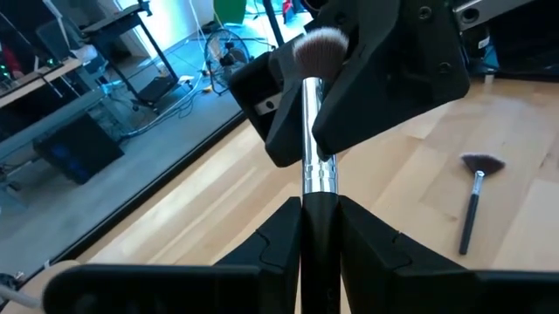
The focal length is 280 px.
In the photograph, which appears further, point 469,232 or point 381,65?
point 469,232

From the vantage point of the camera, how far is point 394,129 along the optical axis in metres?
0.490

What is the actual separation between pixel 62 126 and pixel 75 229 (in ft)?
3.279

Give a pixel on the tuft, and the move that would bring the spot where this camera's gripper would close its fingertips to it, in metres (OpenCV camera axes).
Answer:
(320, 55), offset (0.005, -0.061, 0.004)

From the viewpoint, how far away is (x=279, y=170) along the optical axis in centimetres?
50.3

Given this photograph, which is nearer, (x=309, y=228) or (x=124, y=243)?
(x=309, y=228)

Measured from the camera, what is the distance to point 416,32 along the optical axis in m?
0.118

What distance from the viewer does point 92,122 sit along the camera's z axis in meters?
2.642

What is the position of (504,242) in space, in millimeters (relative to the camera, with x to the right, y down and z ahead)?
(239, 88, 302)

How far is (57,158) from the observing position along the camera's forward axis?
2.512 meters

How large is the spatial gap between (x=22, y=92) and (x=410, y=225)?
319.3 cm

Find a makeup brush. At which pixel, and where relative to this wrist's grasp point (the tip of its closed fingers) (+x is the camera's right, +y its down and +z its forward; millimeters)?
[318, 170], offset (3, -15, -9)

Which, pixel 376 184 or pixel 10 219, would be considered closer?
pixel 376 184

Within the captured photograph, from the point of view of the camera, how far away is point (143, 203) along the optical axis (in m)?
0.555

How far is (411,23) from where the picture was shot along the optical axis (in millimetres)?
117

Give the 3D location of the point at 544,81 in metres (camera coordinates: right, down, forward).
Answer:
(0.428, -0.129, 0.458)

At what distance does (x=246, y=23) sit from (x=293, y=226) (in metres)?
4.714

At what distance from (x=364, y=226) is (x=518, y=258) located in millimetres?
313

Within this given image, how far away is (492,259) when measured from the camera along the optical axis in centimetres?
29.4
